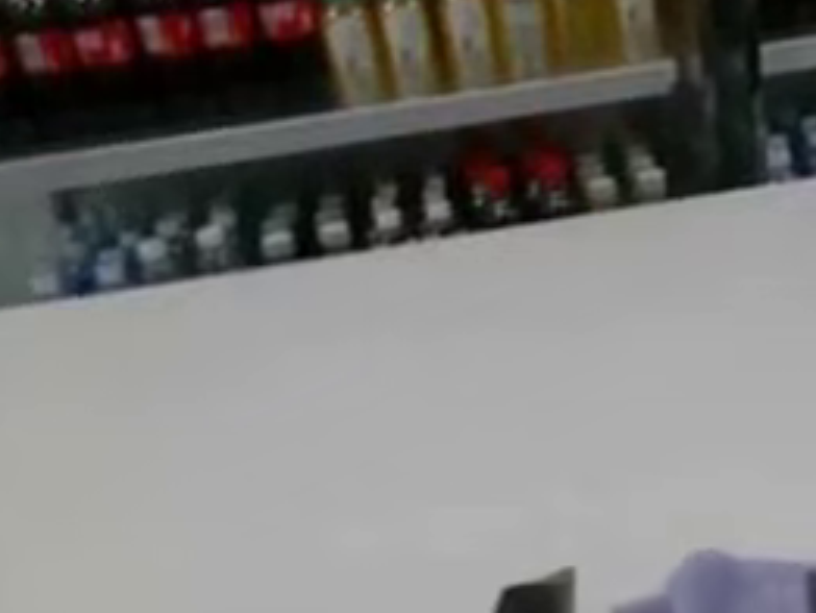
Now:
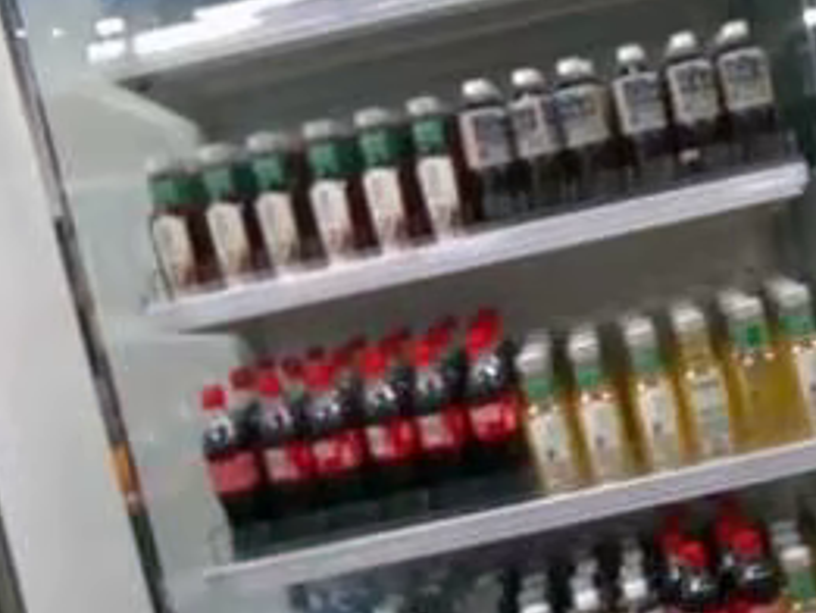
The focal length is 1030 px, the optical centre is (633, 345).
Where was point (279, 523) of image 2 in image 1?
[40, 121]
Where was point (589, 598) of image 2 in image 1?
[390, 219]
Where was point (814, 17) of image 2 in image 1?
out of view
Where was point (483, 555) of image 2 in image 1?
[273, 169]
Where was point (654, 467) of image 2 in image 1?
[462, 85]
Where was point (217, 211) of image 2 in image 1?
out of view
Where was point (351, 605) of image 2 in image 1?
[129, 220]
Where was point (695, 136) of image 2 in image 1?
out of view
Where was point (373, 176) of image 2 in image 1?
out of view
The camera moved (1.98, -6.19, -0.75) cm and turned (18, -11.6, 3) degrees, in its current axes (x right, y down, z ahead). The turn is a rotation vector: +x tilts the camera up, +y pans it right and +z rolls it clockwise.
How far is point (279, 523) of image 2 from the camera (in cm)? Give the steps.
Same point in image 1: (40, 121)
Lens distortion: small
Without the rotation = (40, 121) rotated by (-18, 11.6, -3) degrees = (297, 477)
Disparity in y = 477 - 523 = -46 px
Pixels from centre = 477 - 345 = 132 px
Depth = (focal length · move down - pixels from centre · move ahead) / disparity = (1030 · (-6.19) - 132 · (-0.75)) / (-46) = (-6375.7 - (-99)) / (-46) = -6276.7 / (-46) = 136.4 cm
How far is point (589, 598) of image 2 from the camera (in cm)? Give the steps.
Same point in image 1: (390, 219)
Lens distortion: small
Without the rotation = (390, 219) rotated by (-18, 11.6, -3) degrees = (605, 553)
Disparity in y = 553 - 598 = -45 px
Pixels from centre = 553 - 345 = 208 px
Depth = (focal length · move down - pixels from centre · move ahead) / disparity = (1030 · (-6.19) - 208 · (-0.75)) / (-45) = (-6375.7 - (-156)) / (-45) = -6219.7 / (-45) = 138.2 cm
